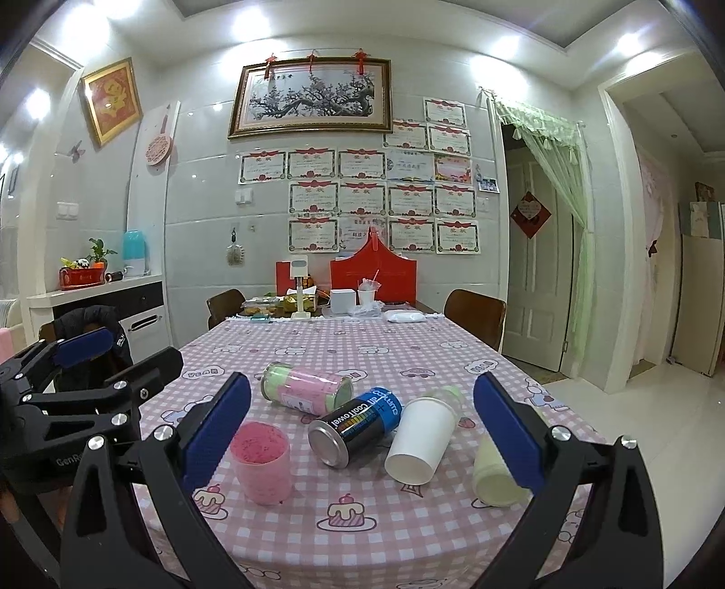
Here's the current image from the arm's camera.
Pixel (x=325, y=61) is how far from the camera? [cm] 128.4
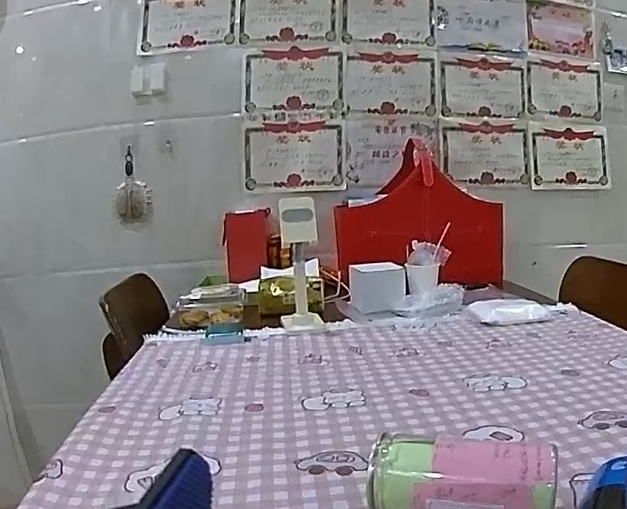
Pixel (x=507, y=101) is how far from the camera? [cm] 145.0
